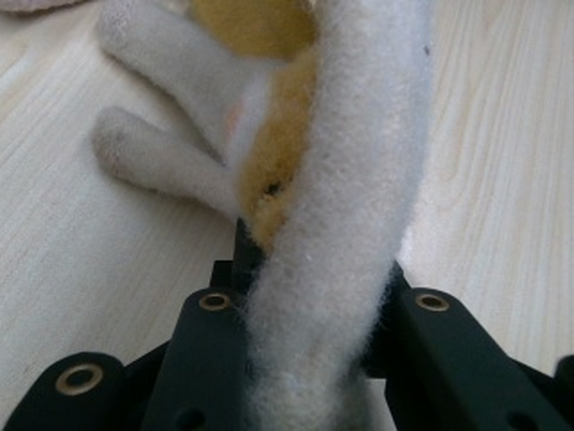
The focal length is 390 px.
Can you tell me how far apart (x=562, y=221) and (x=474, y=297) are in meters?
0.064

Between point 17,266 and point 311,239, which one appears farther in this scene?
point 17,266

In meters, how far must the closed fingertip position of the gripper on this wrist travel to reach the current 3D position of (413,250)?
0.055

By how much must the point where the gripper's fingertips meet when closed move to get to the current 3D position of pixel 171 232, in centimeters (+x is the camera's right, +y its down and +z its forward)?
(-4.1, -0.1, 0.8)

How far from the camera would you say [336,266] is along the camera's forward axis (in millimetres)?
69

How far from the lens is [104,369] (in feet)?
0.195

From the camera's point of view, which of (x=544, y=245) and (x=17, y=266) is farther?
(x=544, y=245)

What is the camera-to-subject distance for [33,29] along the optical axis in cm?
13.1

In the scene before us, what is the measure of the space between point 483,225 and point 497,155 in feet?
0.125

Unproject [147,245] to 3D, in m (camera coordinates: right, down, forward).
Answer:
(-0.043, 0.009, 0.118)

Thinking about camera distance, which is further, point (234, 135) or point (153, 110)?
point (153, 110)

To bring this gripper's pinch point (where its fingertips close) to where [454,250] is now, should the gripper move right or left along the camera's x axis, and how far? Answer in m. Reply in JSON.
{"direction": "right", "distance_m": 0.060}

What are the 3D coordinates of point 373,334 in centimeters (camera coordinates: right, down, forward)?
(1.7, 2.3, 7.6)

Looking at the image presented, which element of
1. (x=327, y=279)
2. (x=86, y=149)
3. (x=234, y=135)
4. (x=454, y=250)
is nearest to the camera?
(x=327, y=279)

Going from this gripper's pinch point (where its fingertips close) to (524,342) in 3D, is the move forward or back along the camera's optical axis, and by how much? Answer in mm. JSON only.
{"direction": "forward", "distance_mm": 34}

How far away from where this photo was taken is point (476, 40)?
205 mm

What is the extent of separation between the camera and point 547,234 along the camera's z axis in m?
0.170

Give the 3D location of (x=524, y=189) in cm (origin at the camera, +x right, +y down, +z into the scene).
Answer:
(10.4, -1.1, 17.5)

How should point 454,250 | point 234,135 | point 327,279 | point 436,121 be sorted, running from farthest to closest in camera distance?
point 436,121, point 454,250, point 234,135, point 327,279

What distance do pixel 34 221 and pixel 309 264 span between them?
89mm

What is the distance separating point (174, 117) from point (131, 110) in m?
0.015

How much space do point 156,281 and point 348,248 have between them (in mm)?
70

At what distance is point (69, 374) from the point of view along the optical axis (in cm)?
5.8

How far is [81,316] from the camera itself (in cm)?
10.5

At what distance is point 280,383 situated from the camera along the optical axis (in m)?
0.069

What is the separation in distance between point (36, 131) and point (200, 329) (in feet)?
0.313

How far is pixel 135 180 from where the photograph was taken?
0.121m
